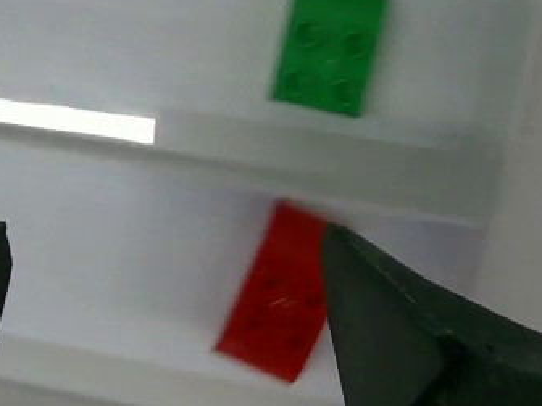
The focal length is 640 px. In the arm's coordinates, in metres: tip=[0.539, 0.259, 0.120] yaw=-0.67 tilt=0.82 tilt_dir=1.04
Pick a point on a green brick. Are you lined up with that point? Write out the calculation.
Green brick: at (336, 21)
Going straight down, the gripper lands at: (207, 193)
Gap right in the picture ~ 0.045 m
Gap up in the picture ~ 0.061 m
Picture right, in the arm's axes = (cos(yaw), sin(yaw)) = (cos(-0.67), sin(-0.67)) = (0.784, -0.621)
Picture up, in the arm's axes = (-sin(yaw), cos(yaw)) = (0.621, 0.784)
Move = gap right * picture right + gap up * picture up = 0.045 * (0.784, -0.621) + 0.061 * (0.621, 0.784) = (0.073, 0.020) m
New position = tip + move = (0.539, 0.259) + (0.073, 0.020) = (0.612, 0.279) m
Distance to move = sqrt(0.073**2 + 0.020**2) = 0.076 m
Lined up (within 0.02 m)? 0.076 >= 0.02, so no
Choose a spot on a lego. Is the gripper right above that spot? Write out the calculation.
Lego: at (278, 316)
Going straight down, the gripper lands at: (207, 193)
Gap right in the picture ~ 0.027 m
Gap up in the picture ~ -0.041 m
Picture right, in the arm's axes = (cos(yaw), sin(yaw)) = (cos(-0.67), sin(-0.67)) = (0.784, -0.621)
Picture up, in the arm's axes = (-sin(yaw), cos(yaw)) = (0.621, 0.784)
Move = gap right * picture right + gap up * picture up = 0.027 * (0.784, -0.621) + (-0.041) * (0.621, 0.784) = (-0.004, -0.049) m
New position = tip + move = (0.539, 0.259) + (-0.004, -0.049) = (0.535, 0.210) m
Distance to move = sqrt((-0.004)**2 + (-0.049)**2) = 0.049 m
Lined up (within 0.02 m)? 0.049 >= 0.02, so no
